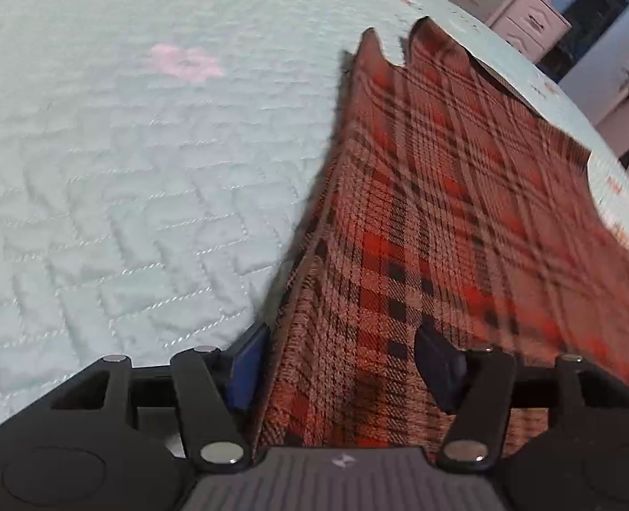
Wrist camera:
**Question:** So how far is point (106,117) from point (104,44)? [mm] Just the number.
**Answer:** 73

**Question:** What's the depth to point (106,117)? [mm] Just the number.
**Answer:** 177

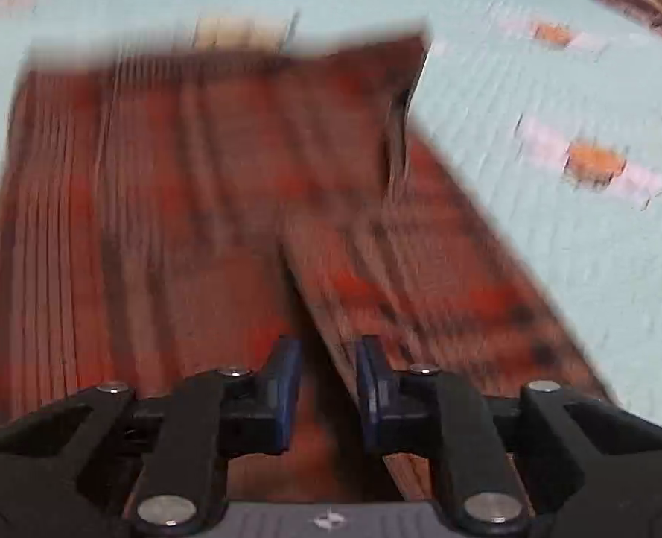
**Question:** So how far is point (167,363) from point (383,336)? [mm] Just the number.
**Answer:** 93

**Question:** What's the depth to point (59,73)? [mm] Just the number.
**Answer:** 342

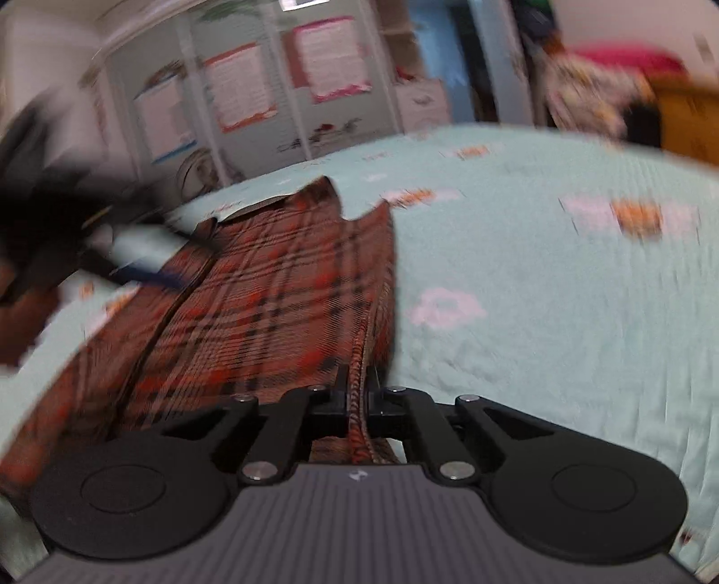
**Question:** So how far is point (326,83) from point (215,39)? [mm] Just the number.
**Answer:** 962

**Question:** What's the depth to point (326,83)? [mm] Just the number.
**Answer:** 2026

